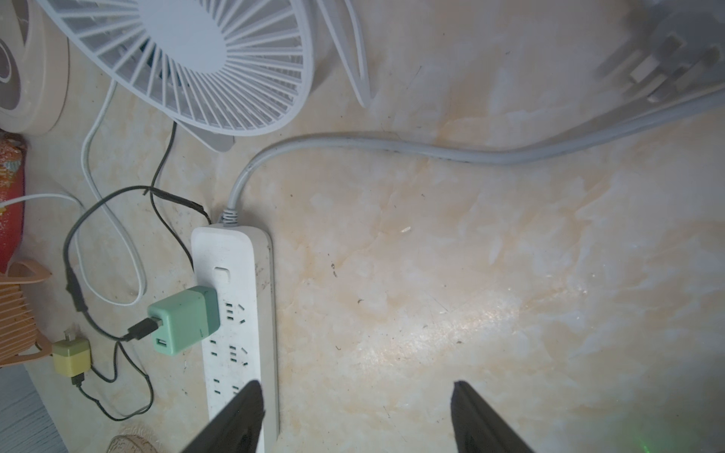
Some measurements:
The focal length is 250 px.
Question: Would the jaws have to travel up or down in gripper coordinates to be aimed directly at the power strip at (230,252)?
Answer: It's down in the gripper's frame.

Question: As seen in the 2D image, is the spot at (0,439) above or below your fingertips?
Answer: The spot at (0,439) appears below the fingertips in the 2D image.

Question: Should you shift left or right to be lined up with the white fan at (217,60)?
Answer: Going by the photo, left.

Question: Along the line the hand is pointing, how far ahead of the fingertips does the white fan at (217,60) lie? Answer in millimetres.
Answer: 94 millimetres or so.

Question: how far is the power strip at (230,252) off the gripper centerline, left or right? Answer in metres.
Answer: 0.112 metres left, approximately.

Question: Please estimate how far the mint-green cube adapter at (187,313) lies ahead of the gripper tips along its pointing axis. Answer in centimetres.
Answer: About 9.7 centimetres.

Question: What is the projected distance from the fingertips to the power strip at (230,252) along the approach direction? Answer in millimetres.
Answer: Approx. 125 millimetres.

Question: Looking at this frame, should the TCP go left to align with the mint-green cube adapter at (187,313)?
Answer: Yes.

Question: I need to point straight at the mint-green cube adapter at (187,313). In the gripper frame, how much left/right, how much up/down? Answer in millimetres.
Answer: Move 143 millimetres left and 60 millimetres down.

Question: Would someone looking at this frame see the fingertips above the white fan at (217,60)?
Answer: No.

